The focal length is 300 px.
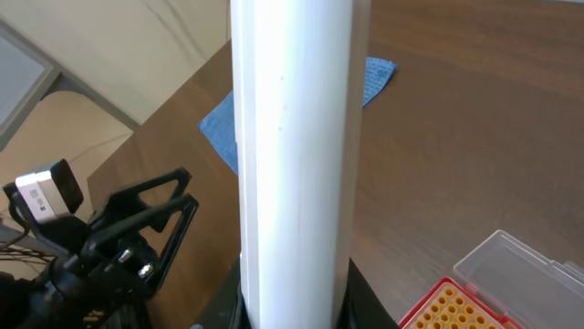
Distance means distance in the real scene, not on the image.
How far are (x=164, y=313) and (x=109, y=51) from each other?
0.979 m

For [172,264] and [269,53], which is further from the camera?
[172,264]

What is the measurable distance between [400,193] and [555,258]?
0.516 ft

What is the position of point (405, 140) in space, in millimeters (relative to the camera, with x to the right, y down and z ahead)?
(160, -38, 415)

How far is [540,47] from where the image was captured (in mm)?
395

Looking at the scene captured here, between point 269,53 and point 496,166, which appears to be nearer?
point 269,53

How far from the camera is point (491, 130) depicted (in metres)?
0.367

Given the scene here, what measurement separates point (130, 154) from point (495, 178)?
0.766m

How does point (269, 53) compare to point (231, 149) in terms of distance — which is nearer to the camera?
point (269, 53)

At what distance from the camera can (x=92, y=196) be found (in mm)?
733

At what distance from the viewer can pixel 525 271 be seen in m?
0.280

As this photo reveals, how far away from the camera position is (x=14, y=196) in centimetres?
24.0

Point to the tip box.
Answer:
(456,306)

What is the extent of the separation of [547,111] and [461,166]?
0.378 ft

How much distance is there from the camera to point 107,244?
247mm

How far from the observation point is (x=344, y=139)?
5.3cm

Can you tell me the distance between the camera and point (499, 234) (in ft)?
1.004

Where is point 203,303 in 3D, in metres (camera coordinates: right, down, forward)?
(-0.126, 0.196, 0.429)
